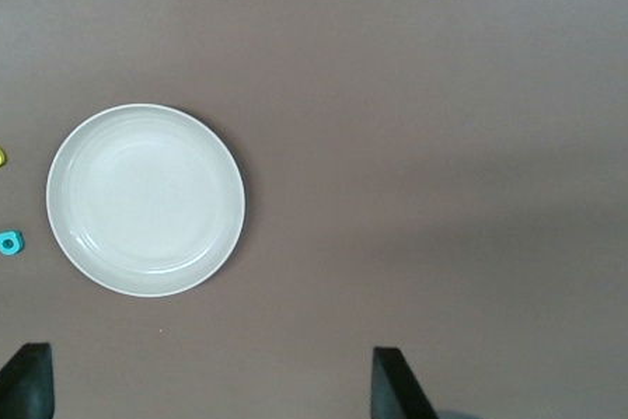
end effector approach offset of the empty beige plate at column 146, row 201: 39.7cm.
the empty beige plate lateral position vs fingertips: Left by 9.5cm.
